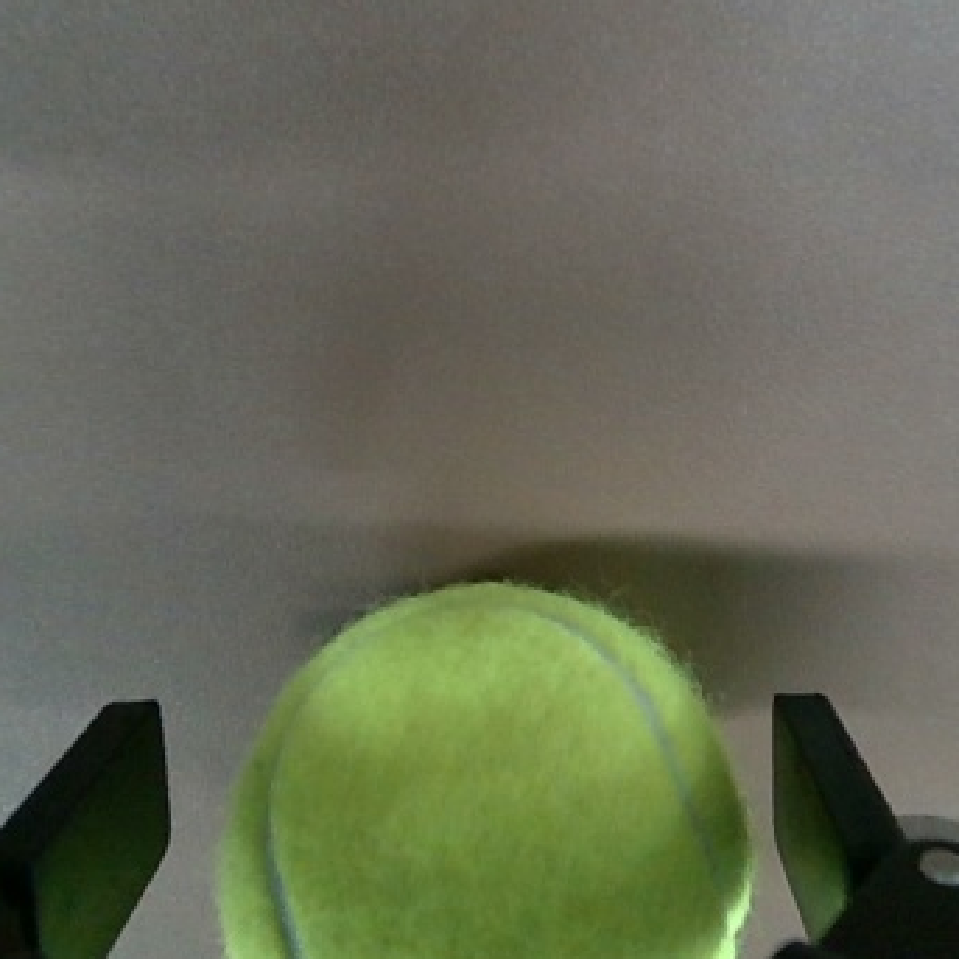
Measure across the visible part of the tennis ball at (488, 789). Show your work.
Real span ≈ 6.1 cm
Endpoints: (236, 789), (736, 789)
Span in pixels = 736 - 236 = 500 px
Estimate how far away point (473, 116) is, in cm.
13.7
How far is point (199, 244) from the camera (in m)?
0.14
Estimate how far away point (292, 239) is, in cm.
14.4
